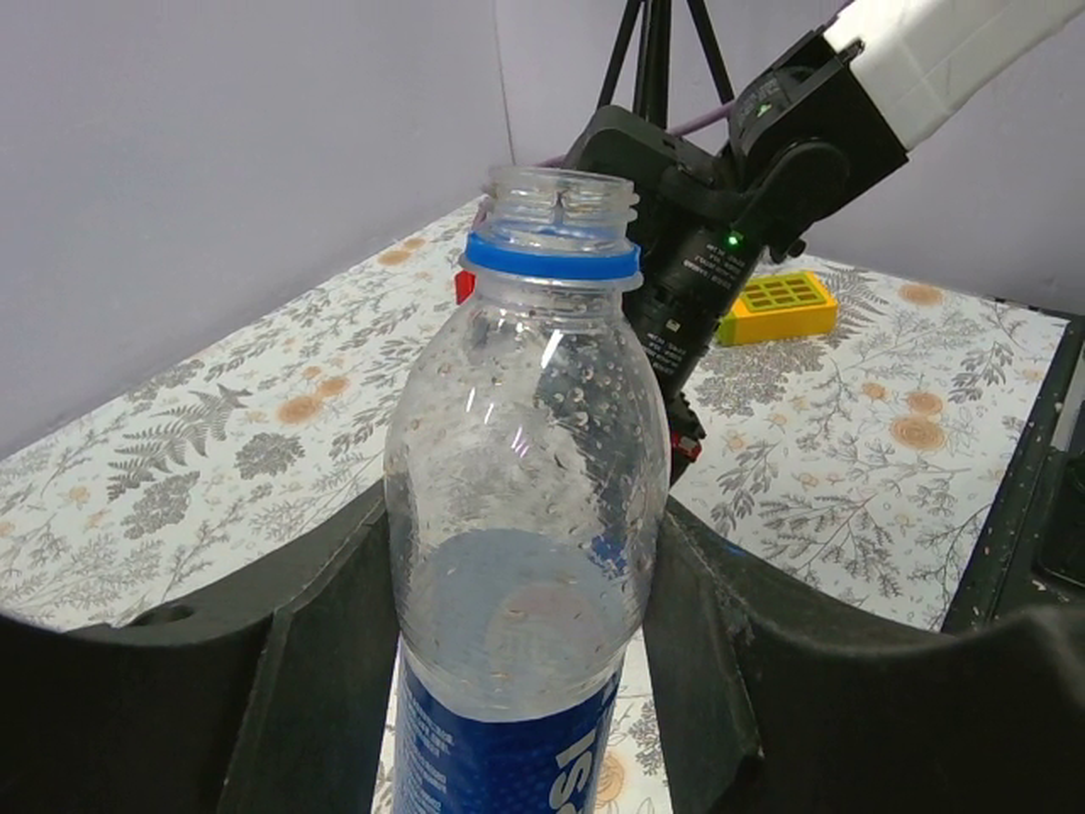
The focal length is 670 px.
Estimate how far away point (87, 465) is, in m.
0.59
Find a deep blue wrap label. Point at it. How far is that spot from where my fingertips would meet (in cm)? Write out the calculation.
Where the fingertips would meet: at (523, 493), depth ≈ 14.9 cm
Deep blue wrap label: at (458, 763), depth ≈ 12.7 cm
Ahead = object depth − fingertip depth = 12.7 − 14.9 = -2.2 cm
Right of the fingertips ≈ -1.2 cm
Down from the fingertips ≈ 4.9 cm
Straight-line distance = √(ahead² + right² + down²) = √((-2.2)² + (-1.2)² + 4.9²) = 5.5 cm
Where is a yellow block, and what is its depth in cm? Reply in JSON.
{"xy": [782, 306], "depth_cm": 61.7}
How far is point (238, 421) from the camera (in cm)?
61.2
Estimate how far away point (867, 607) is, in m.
0.41
